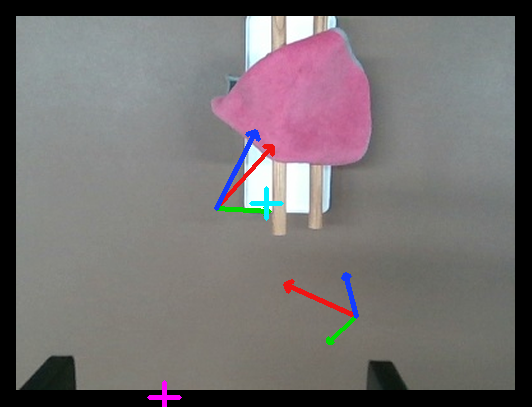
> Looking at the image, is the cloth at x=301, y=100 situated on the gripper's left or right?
right
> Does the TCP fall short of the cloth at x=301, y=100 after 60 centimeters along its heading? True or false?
false
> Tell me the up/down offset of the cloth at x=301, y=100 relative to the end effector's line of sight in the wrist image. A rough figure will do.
up by 13 centimeters
